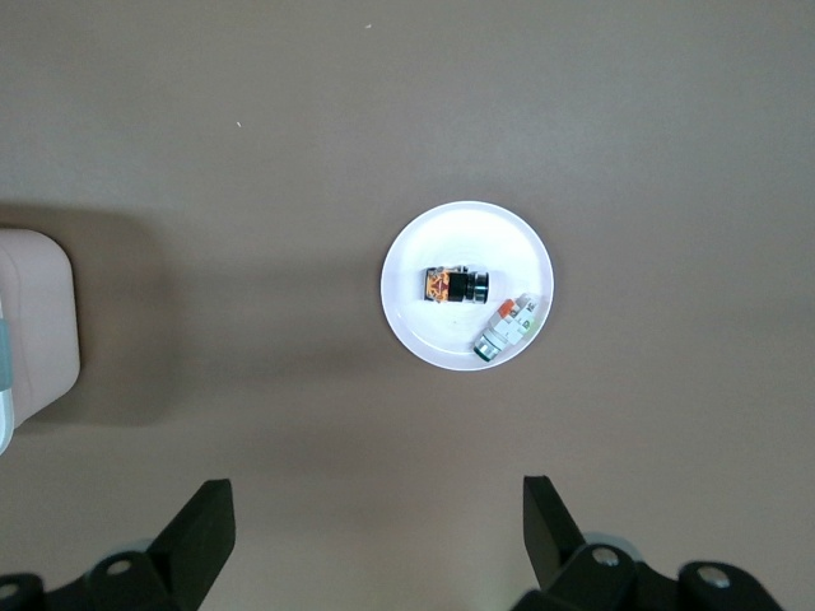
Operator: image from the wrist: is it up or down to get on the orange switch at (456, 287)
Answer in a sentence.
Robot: That's a move up.
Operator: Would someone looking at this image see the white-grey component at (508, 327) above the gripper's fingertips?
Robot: Yes.
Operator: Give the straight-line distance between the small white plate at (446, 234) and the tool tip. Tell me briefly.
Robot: Around 39.6 centimeters, I'd say.
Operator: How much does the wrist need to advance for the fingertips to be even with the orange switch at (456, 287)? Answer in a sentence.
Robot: It's 35.9 centimeters.
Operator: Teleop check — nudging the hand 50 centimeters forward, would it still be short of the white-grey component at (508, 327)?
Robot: No.
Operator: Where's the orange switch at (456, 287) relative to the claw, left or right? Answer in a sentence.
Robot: Pretty sure it's right.
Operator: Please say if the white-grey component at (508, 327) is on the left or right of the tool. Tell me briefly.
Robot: Right.
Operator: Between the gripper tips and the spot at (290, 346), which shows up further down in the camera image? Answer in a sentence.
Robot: The gripper tips are further down in the camera image.
